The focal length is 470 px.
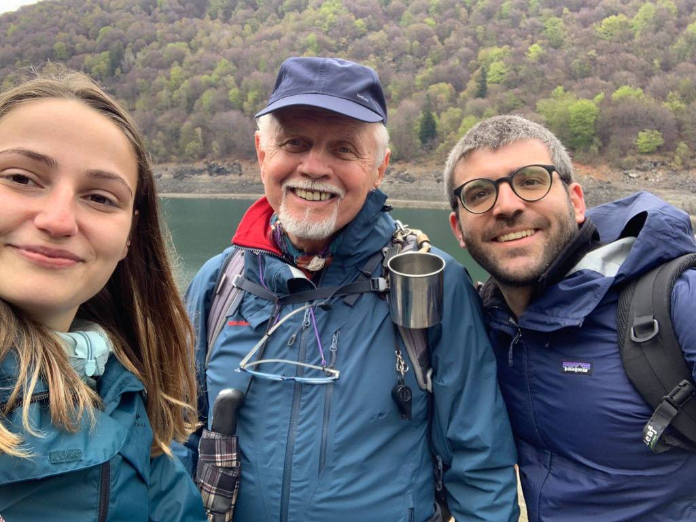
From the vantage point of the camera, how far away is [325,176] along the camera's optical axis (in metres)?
1.79

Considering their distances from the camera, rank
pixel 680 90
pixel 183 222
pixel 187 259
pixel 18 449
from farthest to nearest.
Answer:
pixel 680 90
pixel 183 222
pixel 187 259
pixel 18 449

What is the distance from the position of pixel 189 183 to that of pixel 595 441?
208ft

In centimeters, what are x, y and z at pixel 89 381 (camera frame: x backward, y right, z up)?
(-118, -65, -31)

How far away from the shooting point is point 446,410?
5.41 feet

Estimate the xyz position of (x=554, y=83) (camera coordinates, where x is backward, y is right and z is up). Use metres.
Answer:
(-68.12, 30.19, 25.93)

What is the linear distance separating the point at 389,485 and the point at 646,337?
3.20 feet

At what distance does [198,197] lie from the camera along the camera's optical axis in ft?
178

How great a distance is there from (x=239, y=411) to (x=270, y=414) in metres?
0.13

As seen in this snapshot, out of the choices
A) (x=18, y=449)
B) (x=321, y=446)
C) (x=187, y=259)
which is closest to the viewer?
(x=18, y=449)

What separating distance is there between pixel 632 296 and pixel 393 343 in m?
0.82

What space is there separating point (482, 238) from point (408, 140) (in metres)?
63.4

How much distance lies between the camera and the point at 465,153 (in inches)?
78.8

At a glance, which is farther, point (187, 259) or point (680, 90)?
point (680, 90)

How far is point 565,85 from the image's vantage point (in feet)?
219

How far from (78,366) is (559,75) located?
79544mm

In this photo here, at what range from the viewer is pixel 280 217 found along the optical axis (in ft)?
6.09

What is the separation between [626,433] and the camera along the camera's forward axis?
5.15ft

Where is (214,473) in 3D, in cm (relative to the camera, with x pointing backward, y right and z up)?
(-160, -46, -73)

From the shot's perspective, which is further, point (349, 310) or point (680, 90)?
point (680, 90)

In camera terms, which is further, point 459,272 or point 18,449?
point 459,272

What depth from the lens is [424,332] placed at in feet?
5.59

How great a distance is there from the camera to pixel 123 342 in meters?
1.42
